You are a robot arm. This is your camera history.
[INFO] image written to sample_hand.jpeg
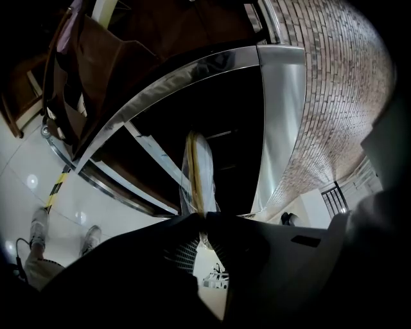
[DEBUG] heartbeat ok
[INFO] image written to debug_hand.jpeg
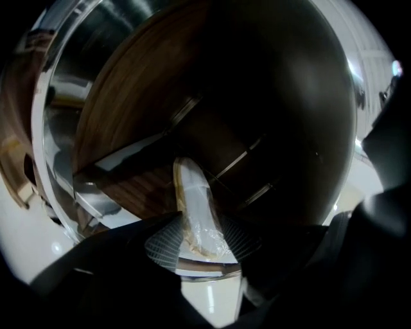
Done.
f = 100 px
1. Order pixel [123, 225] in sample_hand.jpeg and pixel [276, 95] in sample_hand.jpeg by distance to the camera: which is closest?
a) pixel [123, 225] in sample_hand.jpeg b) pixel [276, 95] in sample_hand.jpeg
b
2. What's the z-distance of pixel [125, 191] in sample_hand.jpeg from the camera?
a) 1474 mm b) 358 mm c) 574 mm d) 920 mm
c
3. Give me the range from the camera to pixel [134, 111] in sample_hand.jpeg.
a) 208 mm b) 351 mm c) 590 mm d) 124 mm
d
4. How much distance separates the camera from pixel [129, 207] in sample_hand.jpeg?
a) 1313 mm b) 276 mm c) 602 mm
c
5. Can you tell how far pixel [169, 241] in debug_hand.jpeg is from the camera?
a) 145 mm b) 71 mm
b
